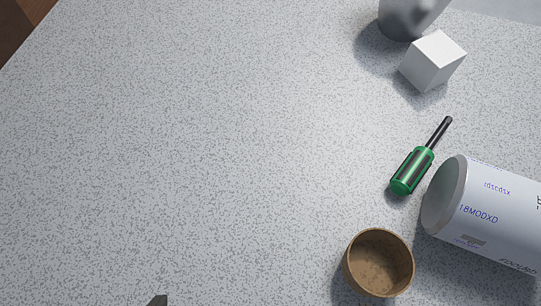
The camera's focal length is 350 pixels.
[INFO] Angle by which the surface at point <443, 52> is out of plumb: 90 deg
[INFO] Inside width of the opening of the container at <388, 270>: 2 inches
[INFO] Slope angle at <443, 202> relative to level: 90 deg
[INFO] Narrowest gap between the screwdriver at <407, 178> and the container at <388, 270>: 2 inches
